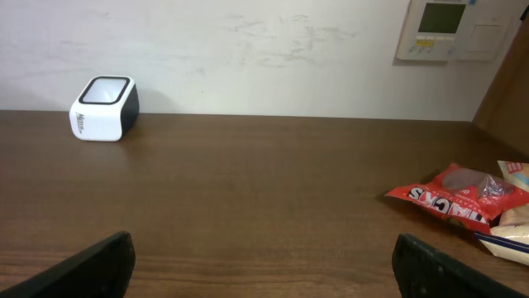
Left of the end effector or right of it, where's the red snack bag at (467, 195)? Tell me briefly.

I'm going with right.

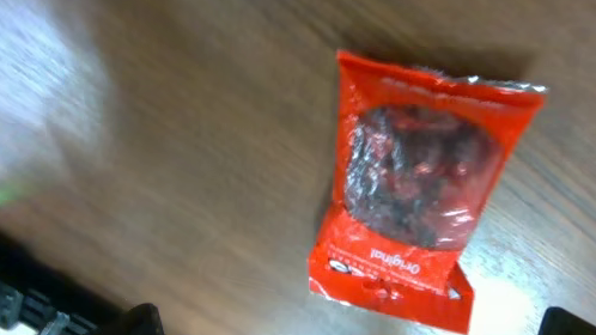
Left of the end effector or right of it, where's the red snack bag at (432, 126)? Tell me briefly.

I'm going with right.

